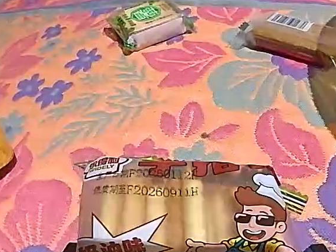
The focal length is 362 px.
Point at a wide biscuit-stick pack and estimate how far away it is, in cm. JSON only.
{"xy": [187, 232], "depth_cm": 11.3}
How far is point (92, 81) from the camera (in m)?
0.249
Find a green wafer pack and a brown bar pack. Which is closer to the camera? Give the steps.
Green wafer pack: at (149, 23), depth ≈ 26.1 cm
Brown bar pack: at (287, 34), depth ≈ 22.8 cm
Comparison: 22.8 < 26.1
Closer to the camera: brown bar pack
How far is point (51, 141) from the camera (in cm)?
21.0
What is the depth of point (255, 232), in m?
0.114
